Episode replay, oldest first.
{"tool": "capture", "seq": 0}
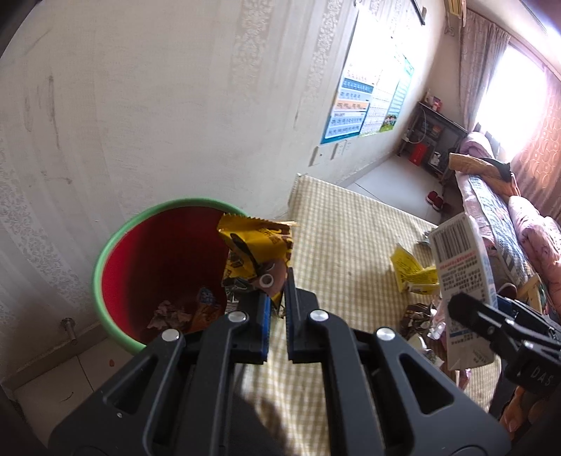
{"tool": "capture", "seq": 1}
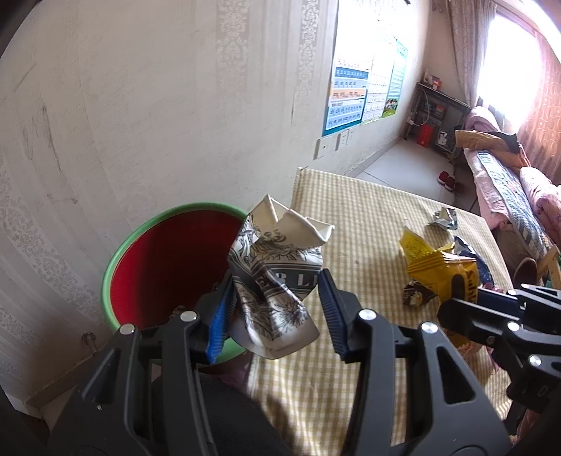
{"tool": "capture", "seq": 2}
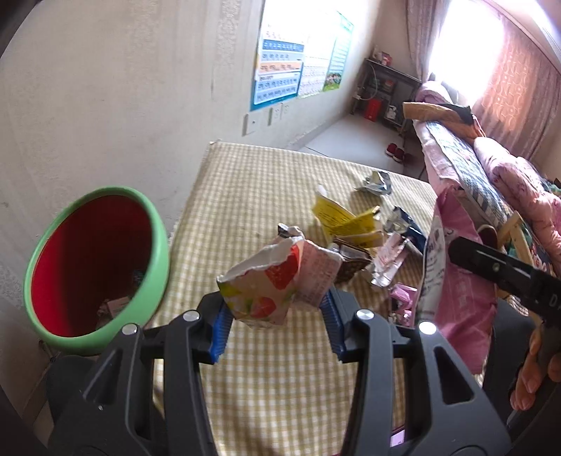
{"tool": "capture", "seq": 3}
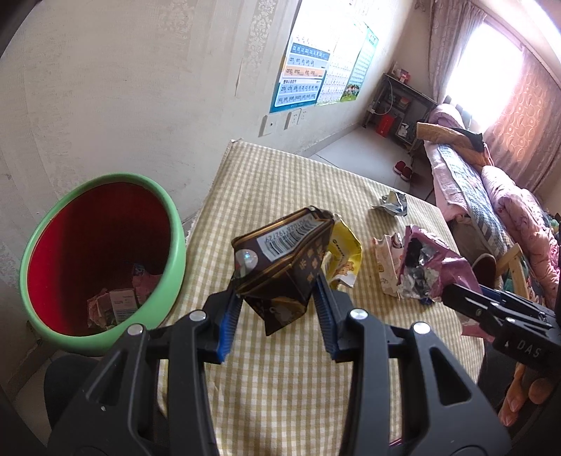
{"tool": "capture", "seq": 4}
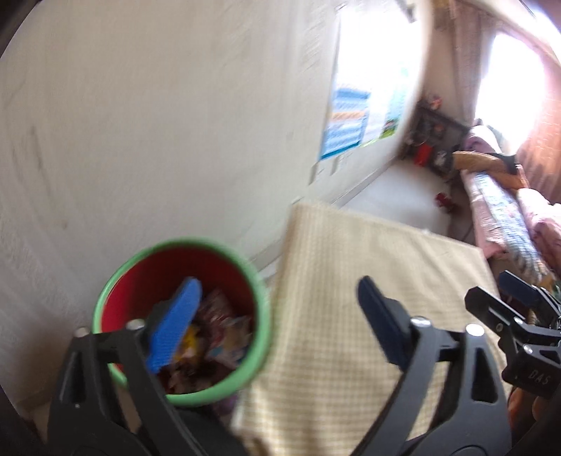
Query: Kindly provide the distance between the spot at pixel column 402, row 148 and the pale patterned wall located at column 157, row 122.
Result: 245.3 cm
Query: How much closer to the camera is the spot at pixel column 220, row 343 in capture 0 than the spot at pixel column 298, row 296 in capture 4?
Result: 23.7 cm
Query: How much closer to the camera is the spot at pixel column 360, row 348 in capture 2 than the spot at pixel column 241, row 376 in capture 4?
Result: 12.3 cm
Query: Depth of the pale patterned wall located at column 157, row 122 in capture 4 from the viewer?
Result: 30.4 cm
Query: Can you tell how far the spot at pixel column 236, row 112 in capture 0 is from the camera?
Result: 42.9 cm
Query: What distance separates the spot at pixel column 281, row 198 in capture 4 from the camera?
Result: 73.9 cm
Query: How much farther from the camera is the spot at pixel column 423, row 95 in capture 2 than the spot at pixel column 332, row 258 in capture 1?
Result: 122.6 cm
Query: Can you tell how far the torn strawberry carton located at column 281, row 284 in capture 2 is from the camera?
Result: 9.0 cm
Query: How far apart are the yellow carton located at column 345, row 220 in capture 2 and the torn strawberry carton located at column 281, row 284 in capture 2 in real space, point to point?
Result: 19.9 cm
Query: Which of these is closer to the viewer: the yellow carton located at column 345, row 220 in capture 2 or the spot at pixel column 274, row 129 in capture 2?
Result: the yellow carton located at column 345, row 220 in capture 2
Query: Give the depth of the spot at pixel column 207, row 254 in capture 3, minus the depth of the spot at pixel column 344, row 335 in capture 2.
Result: 16.8 cm
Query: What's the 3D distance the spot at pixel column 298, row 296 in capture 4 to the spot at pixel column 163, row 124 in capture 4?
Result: 36.3 cm
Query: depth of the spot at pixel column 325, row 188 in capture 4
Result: 97.5 cm
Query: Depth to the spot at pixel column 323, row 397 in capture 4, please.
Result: 18.8 cm
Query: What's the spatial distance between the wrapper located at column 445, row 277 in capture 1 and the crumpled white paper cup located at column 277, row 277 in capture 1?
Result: 9.4 cm
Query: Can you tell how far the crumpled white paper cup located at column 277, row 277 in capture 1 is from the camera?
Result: 9.6 cm
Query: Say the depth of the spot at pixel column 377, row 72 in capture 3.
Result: 155.4 cm
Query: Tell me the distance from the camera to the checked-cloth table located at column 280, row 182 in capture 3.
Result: 35.9 cm
